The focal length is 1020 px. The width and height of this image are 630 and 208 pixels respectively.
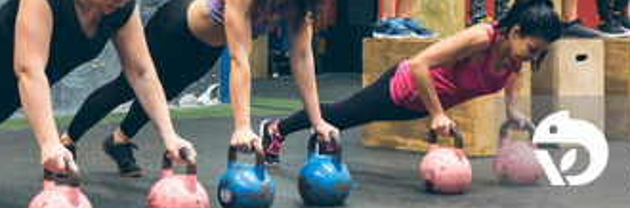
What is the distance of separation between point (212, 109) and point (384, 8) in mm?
2733

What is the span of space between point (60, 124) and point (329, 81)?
19.8 feet

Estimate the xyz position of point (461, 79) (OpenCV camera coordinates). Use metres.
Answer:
(0.54, -0.09, 3.89)

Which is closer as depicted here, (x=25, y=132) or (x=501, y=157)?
(x=501, y=157)

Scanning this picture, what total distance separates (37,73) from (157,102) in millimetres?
424

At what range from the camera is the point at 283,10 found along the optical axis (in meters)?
3.37

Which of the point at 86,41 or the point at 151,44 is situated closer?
the point at 86,41

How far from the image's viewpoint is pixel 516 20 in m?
3.56

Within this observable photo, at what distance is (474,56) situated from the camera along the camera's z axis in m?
3.79

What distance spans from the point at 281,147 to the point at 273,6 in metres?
1.44

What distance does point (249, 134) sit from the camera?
2.94 metres

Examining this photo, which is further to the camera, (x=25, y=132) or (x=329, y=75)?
(x=329, y=75)

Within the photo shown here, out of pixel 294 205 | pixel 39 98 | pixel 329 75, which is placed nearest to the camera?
pixel 39 98

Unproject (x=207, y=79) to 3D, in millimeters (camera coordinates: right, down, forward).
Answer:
(-822, -189, 7717)

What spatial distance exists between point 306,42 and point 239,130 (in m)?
0.58

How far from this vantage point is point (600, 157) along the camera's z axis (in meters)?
4.56

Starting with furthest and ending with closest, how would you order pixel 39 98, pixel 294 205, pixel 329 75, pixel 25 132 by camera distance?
pixel 329 75
pixel 25 132
pixel 294 205
pixel 39 98

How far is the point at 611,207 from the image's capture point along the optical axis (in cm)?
336

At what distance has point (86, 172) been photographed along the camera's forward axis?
13.2 feet

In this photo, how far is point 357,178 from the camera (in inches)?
155

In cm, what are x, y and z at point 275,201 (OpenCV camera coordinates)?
(-13, 32, 332)

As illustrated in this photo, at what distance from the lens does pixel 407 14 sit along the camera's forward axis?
4.91m

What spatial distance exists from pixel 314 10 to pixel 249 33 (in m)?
0.23
